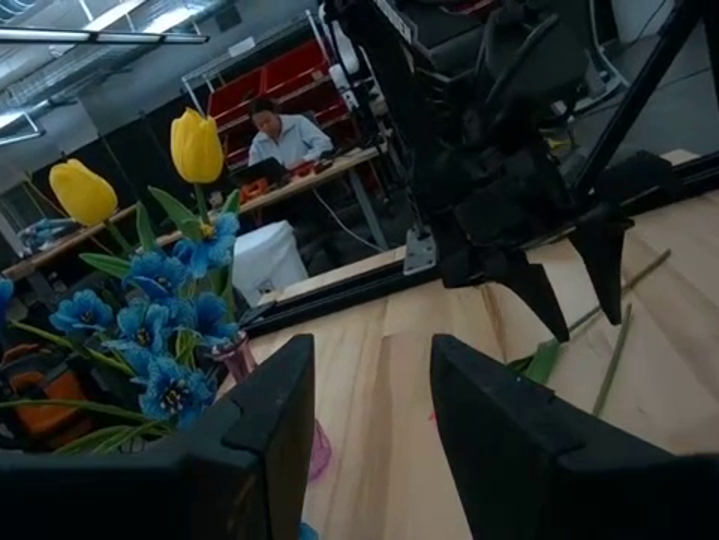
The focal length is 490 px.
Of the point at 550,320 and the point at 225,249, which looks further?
the point at 550,320

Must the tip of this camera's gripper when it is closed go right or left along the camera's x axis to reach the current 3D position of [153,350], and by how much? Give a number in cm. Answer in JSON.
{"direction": "left", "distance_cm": 10.3}

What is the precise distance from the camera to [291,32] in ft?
11.431

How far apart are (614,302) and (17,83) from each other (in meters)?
5.477

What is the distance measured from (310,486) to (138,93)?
494.4cm

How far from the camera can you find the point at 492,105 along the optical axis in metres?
0.350

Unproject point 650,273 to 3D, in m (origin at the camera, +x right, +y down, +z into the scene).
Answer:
(0.305, 0.004, 0.519)

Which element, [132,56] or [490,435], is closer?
[490,435]

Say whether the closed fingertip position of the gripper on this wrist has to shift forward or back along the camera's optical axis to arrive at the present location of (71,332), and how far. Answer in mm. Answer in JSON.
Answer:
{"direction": "forward", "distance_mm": 142}

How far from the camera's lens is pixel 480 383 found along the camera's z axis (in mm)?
82

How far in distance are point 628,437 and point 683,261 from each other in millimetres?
541

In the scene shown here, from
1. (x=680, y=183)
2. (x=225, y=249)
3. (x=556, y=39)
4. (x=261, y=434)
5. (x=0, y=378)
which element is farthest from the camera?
(x=0, y=378)

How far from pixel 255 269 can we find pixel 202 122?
2.421 meters

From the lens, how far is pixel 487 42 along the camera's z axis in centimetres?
34.5

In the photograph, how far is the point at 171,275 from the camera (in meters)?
0.219

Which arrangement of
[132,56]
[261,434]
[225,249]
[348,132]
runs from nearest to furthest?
[261,434] < [225,249] < [348,132] < [132,56]

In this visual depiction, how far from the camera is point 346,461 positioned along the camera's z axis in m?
0.449

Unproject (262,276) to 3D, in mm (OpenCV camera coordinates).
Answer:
(-548, 38, 2721)

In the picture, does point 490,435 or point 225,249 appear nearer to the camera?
point 490,435

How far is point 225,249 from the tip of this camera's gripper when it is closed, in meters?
0.161

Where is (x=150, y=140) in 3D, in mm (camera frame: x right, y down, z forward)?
(-1732, -1072, 3937)

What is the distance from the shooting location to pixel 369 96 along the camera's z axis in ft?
9.068

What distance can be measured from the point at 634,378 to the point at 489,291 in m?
0.238

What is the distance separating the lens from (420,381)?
1.686 feet

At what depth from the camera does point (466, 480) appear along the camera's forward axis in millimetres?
90

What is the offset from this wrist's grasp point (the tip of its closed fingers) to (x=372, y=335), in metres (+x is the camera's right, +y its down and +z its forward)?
(0.011, 0.067, 0.539)

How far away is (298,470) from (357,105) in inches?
113.98
